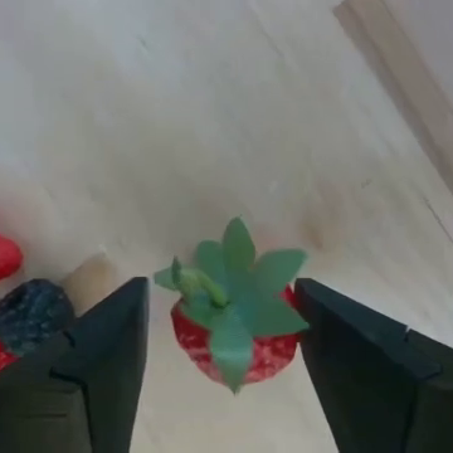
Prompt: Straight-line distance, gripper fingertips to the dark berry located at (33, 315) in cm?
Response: 5.6

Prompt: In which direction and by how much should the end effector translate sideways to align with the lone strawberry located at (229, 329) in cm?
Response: 0.2 to the left

